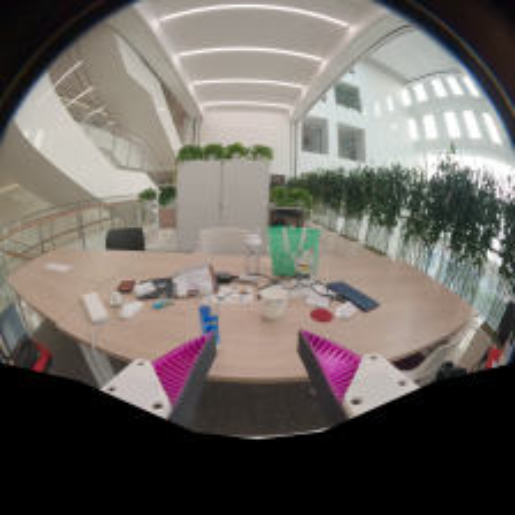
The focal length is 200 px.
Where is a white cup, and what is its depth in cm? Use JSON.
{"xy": [274, 300], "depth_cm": 65.1}
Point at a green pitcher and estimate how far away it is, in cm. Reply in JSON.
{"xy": [293, 242], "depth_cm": 102.4}
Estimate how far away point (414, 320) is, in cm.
62.8
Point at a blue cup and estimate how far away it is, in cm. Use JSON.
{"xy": [210, 323], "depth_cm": 51.0}
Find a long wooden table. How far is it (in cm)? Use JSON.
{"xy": [254, 341], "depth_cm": 57.8}
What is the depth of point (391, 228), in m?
2.742
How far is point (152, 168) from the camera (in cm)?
566.0
